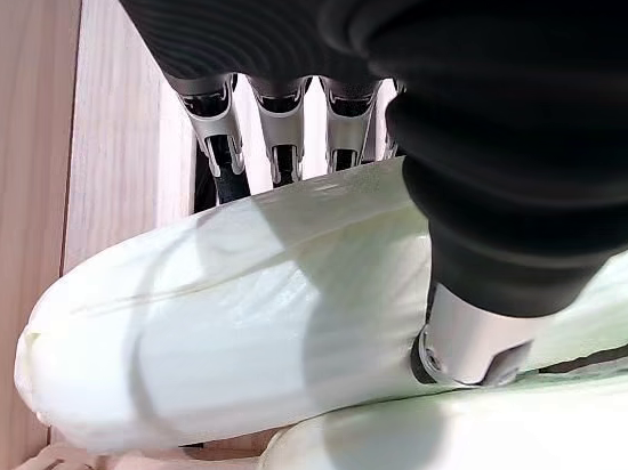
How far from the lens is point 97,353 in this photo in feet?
0.34

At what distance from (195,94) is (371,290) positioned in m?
0.08

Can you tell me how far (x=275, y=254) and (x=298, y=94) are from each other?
0.198 feet

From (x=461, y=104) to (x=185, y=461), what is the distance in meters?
0.17

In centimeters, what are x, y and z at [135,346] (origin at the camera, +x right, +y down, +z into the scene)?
(-5.4, 3.4, 10.5)

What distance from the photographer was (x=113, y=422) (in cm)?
10.7

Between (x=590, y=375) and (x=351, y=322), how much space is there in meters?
0.10

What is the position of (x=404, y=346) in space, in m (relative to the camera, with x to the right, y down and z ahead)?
(0.028, 0.034, 0.106)

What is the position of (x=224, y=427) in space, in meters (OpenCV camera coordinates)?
(-0.030, 0.064, 0.113)

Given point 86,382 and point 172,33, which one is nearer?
point 172,33

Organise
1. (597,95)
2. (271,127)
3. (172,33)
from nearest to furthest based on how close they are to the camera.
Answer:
1. (597,95)
2. (172,33)
3. (271,127)

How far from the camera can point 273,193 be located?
116 millimetres

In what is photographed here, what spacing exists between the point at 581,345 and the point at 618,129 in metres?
0.11

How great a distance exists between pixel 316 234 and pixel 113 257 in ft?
0.21

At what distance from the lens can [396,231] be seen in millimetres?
106

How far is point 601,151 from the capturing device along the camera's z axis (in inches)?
2.00

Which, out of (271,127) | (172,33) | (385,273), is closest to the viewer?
(172,33)

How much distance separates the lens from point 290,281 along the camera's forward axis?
106mm

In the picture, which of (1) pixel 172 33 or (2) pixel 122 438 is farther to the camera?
(2) pixel 122 438

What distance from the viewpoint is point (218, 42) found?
0.08 m

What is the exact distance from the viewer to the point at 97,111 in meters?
0.17

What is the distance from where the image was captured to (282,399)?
109 millimetres

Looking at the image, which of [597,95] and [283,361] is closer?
[597,95]
